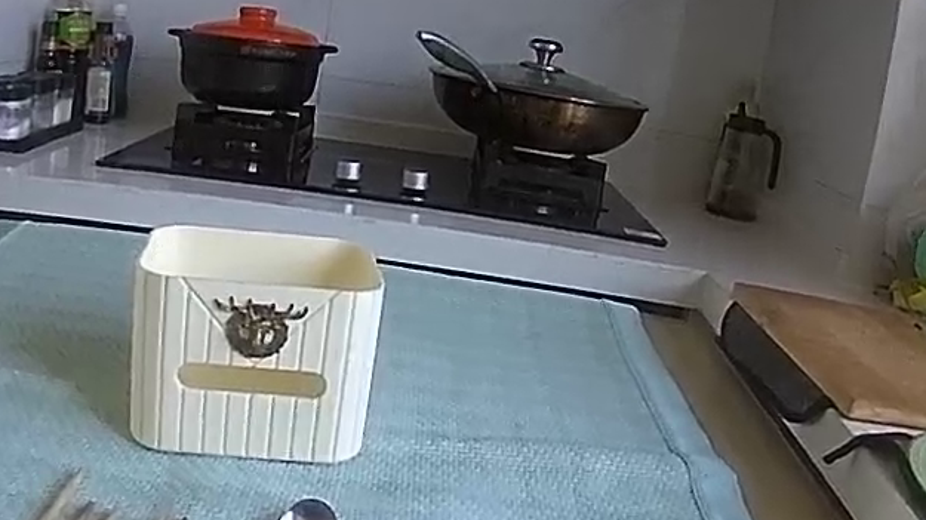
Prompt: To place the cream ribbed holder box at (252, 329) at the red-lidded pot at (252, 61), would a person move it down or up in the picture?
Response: up

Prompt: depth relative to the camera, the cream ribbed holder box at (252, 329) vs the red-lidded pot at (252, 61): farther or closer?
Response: closer

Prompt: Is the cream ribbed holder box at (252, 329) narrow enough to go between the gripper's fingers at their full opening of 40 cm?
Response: yes

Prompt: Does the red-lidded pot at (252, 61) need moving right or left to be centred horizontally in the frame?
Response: right

